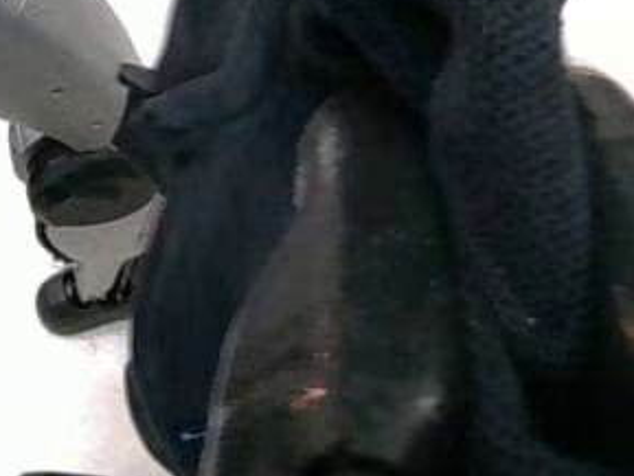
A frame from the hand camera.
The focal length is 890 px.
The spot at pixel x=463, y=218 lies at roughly 0.061 m from the camera.
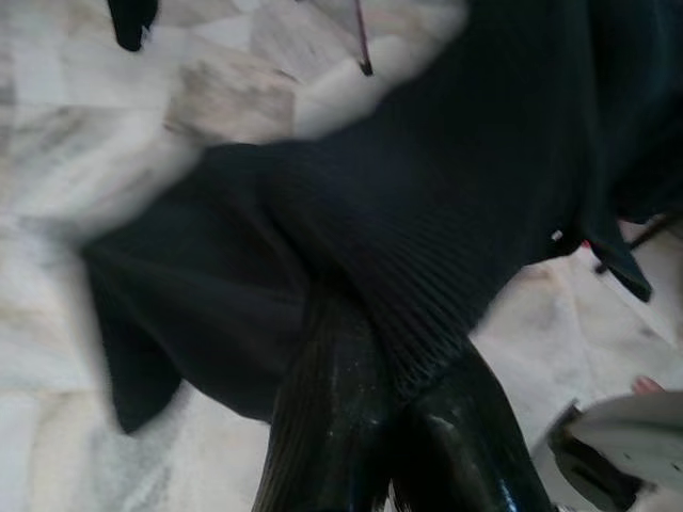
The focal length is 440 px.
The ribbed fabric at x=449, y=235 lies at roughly 0.072 m from the camera.
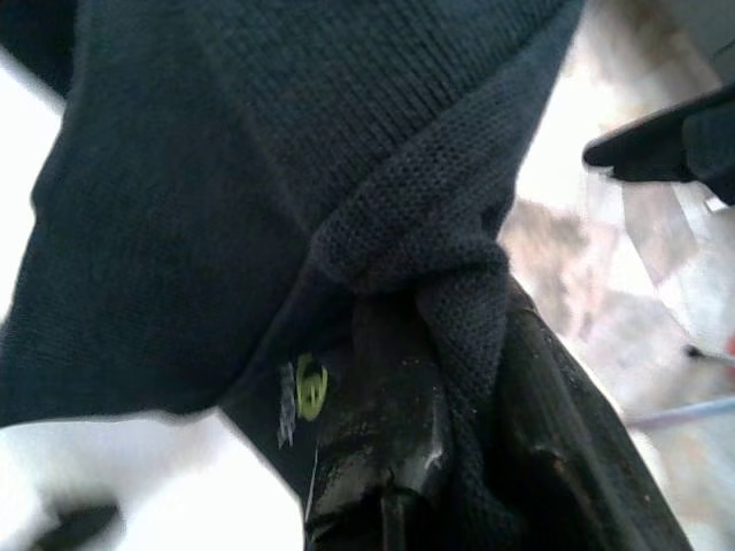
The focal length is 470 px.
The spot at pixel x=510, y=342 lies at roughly 0.061 m from the camera.
